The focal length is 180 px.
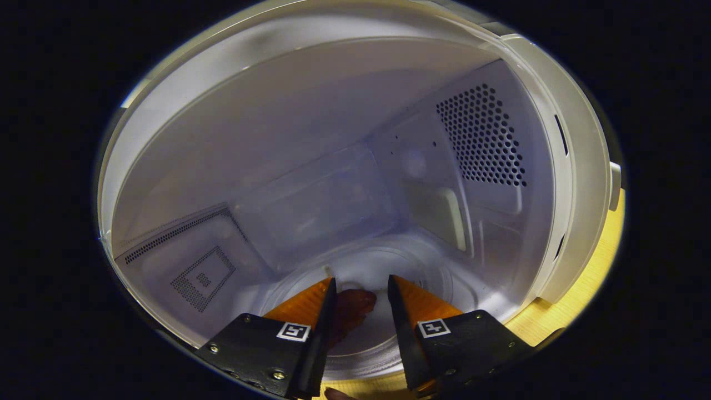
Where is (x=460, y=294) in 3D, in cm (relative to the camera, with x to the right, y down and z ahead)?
(9.5, 9.6, 13.7)

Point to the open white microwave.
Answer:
[583, 167]

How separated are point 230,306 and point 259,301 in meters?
0.05

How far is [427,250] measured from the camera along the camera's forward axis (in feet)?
0.70

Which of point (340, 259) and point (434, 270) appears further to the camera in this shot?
point (340, 259)

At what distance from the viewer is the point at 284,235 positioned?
0.30 metres

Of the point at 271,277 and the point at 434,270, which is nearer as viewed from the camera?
the point at 434,270

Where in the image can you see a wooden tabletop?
(589, 289)

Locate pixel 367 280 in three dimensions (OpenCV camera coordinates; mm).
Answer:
(8, 101, 205)

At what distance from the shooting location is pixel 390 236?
0.27 meters

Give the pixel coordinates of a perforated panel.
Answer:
[200,275]

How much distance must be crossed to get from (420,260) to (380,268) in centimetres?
5.2

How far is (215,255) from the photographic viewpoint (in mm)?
197

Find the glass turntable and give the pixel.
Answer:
(428,266)

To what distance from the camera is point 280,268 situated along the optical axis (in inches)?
10.86

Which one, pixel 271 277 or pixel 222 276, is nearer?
pixel 222 276

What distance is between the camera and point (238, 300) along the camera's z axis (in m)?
0.18

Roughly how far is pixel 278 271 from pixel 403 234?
0.717 ft

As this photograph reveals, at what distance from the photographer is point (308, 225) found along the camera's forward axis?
0.30m

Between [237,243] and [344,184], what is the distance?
0.22 meters

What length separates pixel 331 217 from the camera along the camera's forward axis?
309 millimetres
